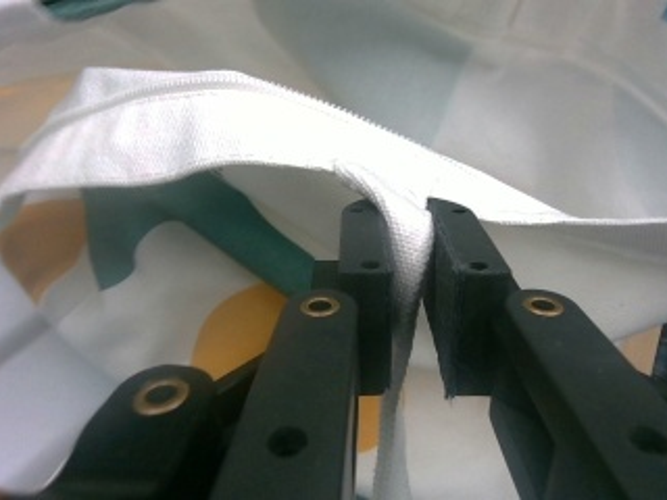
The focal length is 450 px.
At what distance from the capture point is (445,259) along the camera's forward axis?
0.280ft

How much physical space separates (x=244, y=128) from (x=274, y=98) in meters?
0.013

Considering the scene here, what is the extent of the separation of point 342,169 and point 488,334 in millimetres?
49

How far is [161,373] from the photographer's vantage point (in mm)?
64

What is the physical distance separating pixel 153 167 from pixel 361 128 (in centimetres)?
5.6

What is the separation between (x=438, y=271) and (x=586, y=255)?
81 millimetres

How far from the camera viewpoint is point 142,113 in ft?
0.414

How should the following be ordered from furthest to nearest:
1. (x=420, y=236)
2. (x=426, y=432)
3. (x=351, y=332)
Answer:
1. (x=426, y=432)
2. (x=420, y=236)
3. (x=351, y=332)

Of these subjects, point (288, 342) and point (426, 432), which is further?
point (426, 432)

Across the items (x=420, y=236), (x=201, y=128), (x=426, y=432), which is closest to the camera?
(x=420, y=236)

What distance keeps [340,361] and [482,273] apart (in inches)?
1.18

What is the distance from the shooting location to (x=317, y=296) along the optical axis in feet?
0.253

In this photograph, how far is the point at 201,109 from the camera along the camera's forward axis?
4.77 inches

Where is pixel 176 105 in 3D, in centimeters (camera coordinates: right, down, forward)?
(-4.2, -3.9, 12.4)

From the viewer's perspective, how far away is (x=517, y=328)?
6.7 cm

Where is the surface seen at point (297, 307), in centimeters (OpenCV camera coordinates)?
(-0.6, 0.9, 7.5)

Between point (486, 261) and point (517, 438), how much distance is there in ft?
0.099

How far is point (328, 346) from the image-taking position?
0.065 m

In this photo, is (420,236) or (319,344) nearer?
(319,344)

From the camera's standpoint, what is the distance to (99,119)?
12.9 cm

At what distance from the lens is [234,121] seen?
0.117 meters

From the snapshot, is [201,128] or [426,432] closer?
[201,128]

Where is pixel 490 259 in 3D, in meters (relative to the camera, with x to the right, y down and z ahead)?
(0.029, 0.002, 0.081)
